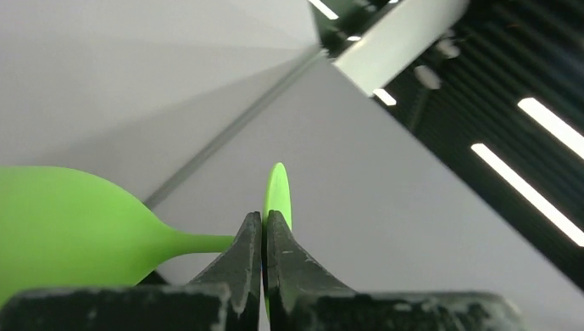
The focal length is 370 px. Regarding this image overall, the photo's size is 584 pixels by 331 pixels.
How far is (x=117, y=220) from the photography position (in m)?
0.156

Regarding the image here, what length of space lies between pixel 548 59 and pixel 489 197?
143.2 centimetres

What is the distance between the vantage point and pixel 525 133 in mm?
2535

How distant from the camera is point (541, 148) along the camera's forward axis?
8.246 ft

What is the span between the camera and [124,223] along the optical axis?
6.16 inches

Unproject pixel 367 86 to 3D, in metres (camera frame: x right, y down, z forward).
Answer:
(0.409, -0.429, 2.035)

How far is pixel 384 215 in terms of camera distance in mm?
966

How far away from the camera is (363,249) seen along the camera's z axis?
0.958m

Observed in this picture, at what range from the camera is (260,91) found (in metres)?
1.077

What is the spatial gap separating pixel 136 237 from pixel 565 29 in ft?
7.180

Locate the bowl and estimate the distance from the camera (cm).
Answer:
(17, 236), 14.1 cm

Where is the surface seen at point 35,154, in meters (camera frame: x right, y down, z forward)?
(-0.495, -0.020, 0.675)

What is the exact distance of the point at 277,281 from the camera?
0.255 feet

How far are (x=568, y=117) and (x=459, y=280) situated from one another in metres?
1.801

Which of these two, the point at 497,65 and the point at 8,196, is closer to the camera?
the point at 8,196

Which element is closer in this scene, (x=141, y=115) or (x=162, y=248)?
(x=162, y=248)

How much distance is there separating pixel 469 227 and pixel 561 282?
0.219 meters

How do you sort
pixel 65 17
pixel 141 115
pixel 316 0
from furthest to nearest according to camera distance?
pixel 316 0, pixel 141 115, pixel 65 17
